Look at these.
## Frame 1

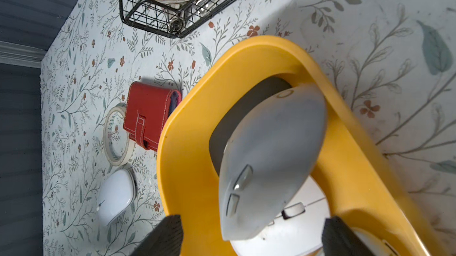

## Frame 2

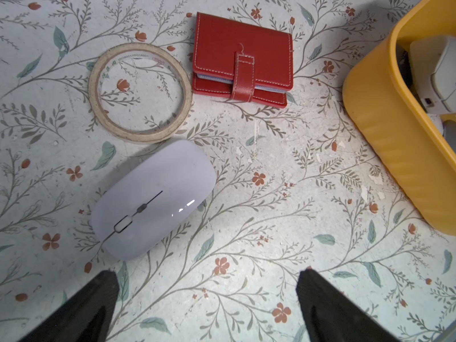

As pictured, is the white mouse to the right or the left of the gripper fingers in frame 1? Left.
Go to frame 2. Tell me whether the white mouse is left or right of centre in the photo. Left.
